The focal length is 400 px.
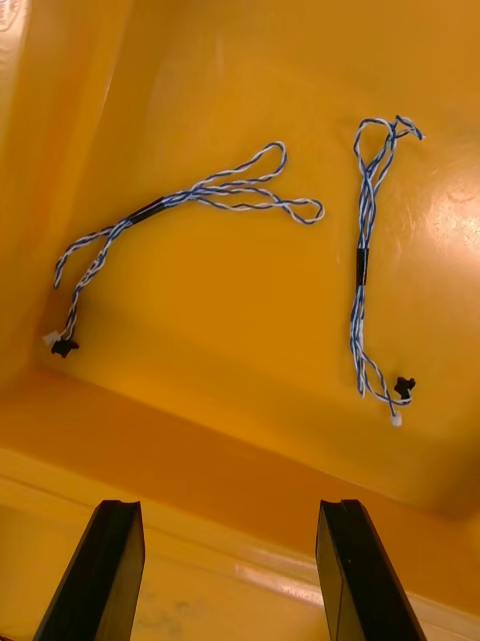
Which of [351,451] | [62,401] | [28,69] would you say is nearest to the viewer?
[28,69]

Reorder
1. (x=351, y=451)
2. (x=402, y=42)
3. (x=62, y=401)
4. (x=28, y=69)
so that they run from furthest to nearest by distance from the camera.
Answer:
(x=351, y=451) → (x=62, y=401) → (x=402, y=42) → (x=28, y=69)

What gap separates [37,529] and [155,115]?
0.905 feet

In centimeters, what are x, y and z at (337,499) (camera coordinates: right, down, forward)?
(6.4, 10.8, 23.6)

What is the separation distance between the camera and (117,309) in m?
0.220

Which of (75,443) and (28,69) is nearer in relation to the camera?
(28,69)

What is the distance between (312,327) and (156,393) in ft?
0.327

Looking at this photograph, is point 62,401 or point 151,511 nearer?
point 151,511

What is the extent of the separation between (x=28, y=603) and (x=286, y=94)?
384 millimetres

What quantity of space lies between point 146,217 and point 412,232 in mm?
136

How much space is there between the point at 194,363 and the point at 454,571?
0.626ft

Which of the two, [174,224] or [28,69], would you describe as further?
[174,224]

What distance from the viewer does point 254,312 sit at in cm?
21.8

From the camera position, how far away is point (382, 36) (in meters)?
0.176

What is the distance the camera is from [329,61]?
17.9cm

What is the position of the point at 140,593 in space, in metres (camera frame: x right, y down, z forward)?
(-0.067, 0.202, 0.289)

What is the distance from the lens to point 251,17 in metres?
0.175

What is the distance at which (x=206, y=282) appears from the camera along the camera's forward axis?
0.214 m

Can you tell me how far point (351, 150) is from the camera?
19.1 centimetres

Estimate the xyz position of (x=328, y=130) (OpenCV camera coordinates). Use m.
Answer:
(0.047, -0.091, 0.188)

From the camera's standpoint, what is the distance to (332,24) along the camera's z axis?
6.88 inches

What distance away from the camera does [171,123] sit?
0.189 metres

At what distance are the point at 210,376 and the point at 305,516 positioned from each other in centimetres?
9.2
